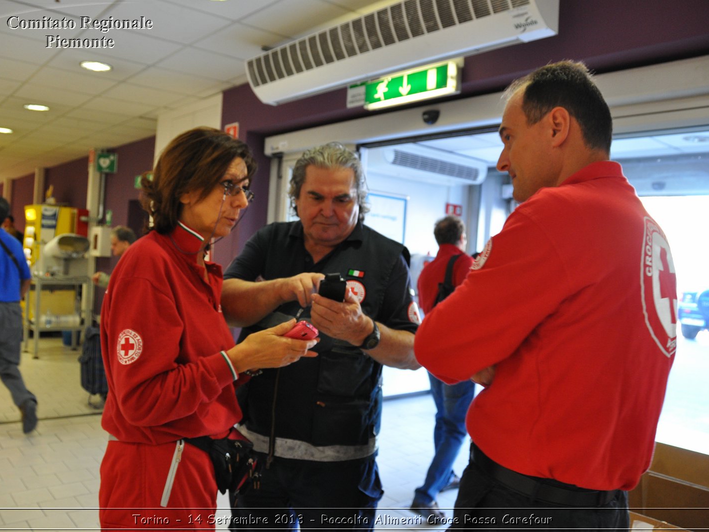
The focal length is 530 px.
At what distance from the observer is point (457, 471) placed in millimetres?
4362

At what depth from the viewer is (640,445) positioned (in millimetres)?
1061

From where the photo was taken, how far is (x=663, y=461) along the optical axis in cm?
215

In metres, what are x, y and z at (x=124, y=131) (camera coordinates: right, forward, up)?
(-3.30, 7.60, 1.93)

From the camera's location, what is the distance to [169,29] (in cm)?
374

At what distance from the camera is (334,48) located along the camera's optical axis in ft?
11.6

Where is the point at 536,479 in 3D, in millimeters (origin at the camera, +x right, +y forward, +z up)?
(357, 1058, -419)

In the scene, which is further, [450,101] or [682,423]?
[450,101]

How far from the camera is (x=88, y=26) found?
10.7ft

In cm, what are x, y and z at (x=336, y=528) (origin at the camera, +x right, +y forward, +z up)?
(-5, 156, -77)

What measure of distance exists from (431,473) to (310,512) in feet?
6.90

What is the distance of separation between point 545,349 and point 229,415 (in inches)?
32.2

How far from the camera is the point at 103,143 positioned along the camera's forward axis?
28.4 ft

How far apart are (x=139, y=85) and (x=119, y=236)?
4.99ft

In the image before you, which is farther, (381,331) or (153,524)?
(381,331)

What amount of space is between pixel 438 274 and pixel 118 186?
6923mm

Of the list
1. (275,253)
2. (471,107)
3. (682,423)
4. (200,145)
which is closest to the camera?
(200,145)

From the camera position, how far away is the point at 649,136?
2.82 m

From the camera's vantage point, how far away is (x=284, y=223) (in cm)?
192

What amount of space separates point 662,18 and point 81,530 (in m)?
3.83

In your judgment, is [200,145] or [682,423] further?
[682,423]

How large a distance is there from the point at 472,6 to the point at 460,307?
221cm

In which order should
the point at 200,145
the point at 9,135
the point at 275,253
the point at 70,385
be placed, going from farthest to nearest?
the point at 9,135 → the point at 70,385 → the point at 275,253 → the point at 200,145
